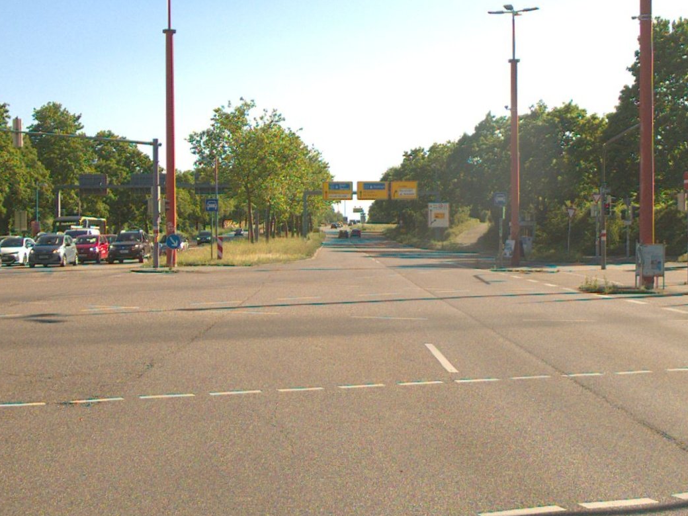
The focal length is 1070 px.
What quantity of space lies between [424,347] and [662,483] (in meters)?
8.07

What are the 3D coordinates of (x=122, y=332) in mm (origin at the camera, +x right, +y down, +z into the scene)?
(-3487, 1114, 16787)

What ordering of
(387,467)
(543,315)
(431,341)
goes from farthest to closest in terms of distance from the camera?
1. (543,315)
2. (431,341)
3. (387,467)

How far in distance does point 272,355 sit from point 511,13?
1746 inches

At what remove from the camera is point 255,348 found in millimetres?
14689

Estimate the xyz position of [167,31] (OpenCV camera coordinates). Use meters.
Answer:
(-7.92, -9.67, 47.48)

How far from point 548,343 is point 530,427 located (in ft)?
22.9

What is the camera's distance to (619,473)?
7.21m

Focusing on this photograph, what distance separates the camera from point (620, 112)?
6992 centimetres

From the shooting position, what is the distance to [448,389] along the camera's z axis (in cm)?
1107

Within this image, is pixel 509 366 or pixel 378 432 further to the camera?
pixel 509 366

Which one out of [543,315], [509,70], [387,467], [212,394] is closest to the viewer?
[387,467]

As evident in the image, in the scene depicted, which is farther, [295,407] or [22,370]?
[22,370]

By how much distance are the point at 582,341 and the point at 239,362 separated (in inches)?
223

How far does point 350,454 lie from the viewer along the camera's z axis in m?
7.71

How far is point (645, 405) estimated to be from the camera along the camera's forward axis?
33.2ft

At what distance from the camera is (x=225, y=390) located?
35.5ft

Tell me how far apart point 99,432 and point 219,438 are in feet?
3.20

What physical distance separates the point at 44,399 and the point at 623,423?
17.7 ft

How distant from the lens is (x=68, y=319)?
751 inches

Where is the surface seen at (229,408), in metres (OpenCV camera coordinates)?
(-1.04, 1.31, 9.75)

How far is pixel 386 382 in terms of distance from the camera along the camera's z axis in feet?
38.1
